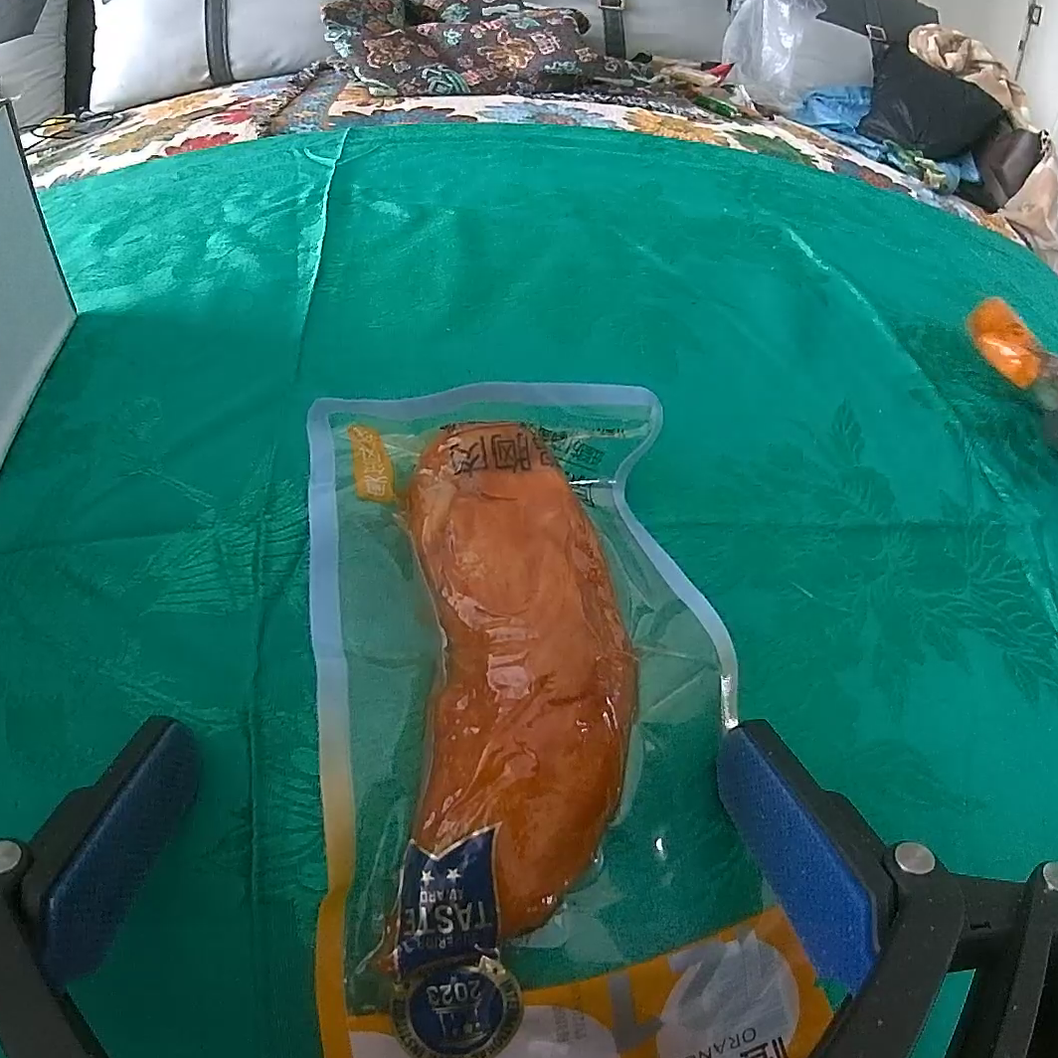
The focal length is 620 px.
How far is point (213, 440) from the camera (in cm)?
16.0
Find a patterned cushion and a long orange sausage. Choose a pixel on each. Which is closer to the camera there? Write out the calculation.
Patterned cushion: at (447, 36), depth ~ 65.7 cm
Long orange sausage: at (517, 662), depth ~ 10.8 cm
Comparison: 10.8 < 65.7
Closer: long orange sausage
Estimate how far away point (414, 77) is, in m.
0.652
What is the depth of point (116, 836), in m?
0.076
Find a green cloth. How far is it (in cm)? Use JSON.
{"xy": [746, 314], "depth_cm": 20.6}
